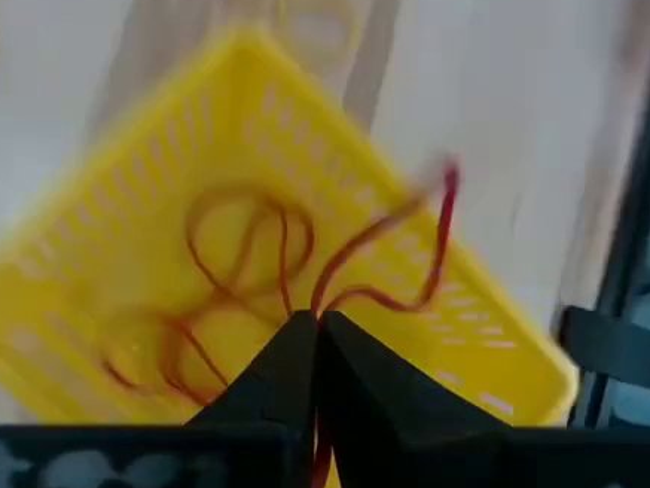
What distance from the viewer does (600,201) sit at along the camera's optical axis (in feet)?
0.764

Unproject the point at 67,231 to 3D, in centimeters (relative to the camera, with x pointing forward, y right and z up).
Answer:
(13.1, -7.3, 0.4)

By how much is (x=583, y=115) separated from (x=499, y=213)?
6.4 centimetres

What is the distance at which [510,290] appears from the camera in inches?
8.54

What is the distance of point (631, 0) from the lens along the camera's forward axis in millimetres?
242

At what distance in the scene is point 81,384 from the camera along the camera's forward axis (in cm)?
16.1

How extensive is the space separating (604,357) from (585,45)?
14.2 cm

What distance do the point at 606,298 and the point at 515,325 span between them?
107 mm

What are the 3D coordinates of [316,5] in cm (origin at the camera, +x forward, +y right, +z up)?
(19.4, -0.4, 9.6)

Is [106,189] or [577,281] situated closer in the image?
[106,189]

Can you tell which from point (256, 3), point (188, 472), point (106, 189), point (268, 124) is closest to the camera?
point (188, 472)

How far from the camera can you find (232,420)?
59mm

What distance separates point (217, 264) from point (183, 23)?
0.092m

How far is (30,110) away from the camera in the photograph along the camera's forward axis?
16.1cm

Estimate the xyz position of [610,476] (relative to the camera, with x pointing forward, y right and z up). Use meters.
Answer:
(0.039, 0.022, -0.018)

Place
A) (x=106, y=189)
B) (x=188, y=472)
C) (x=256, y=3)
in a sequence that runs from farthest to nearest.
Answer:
(x=256, y=3) → (x=106, y=189) → (x=188, y=472)

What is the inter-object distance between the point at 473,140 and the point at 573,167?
2.04 inches

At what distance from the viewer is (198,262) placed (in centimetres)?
17.5

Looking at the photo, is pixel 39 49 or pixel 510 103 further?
pixel 510 103

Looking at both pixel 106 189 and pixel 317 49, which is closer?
pixel 106 189

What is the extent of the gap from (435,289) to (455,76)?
10.0cm

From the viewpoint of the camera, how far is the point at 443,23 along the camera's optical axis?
0.211 metres

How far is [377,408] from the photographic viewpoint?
0.219ft
